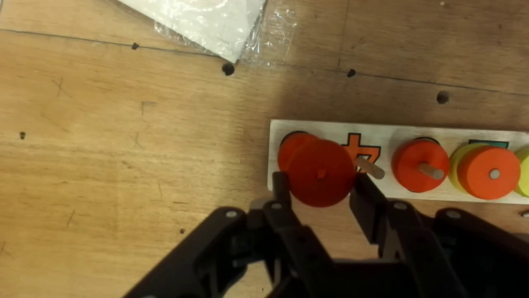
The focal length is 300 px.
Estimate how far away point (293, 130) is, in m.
0.228
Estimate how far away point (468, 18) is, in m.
0.213
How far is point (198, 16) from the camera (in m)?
0.196
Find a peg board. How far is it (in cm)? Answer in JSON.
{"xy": [373, 135], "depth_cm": 22.8}
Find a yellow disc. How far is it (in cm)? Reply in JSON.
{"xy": [458, 154], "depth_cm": 21.9}
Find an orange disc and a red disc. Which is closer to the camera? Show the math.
Orange disc: at (489, 164), depth ≈ 20.0 cm
Red disc: at (320, 171), depth ≈ 16.0 cm
Comparison: 16.0 < 20.0
Answer: red disc
